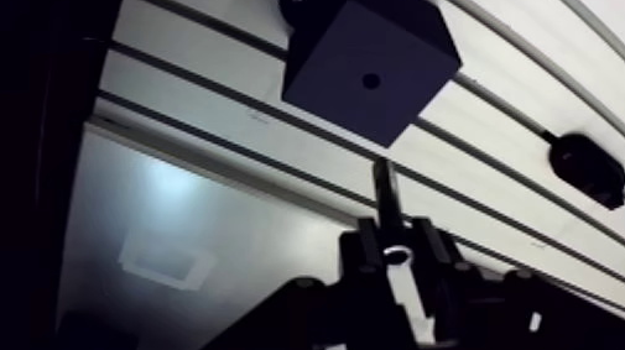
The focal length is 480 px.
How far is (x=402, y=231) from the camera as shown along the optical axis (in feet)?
0.559

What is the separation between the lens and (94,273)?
525 millimetres

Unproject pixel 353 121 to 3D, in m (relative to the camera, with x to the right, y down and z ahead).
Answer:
(0.024, -0.031, 0.278)

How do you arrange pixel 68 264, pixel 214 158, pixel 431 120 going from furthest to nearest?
pixel 68 264 → pixel 214 158 → pixel 431 120

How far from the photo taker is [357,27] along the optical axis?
0.234 meters

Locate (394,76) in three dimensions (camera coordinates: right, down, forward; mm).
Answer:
(45, -54, 255)

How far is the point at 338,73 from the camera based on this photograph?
0.255 metres

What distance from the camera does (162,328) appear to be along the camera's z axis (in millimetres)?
616

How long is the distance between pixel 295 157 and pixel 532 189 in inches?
8.92

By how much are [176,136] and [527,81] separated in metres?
0.286

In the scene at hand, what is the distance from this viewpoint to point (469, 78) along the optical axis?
333 millimetres

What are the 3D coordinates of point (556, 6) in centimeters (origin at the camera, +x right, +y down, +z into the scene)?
(16.9, -11.8, 28.4)

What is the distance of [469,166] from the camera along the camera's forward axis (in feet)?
1.306

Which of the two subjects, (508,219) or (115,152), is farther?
(508,219)

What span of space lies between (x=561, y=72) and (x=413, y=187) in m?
0.166

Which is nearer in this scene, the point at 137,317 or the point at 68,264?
the point at 68,264

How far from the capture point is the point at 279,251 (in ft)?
1.561

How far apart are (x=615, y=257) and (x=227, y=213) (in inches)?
18.21

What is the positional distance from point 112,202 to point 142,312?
226mm

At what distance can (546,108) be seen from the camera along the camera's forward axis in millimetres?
347

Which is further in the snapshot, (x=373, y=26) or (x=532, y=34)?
(x=532, y=34)

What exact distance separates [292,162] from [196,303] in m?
0.263

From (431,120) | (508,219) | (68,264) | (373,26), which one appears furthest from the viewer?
(68,264)
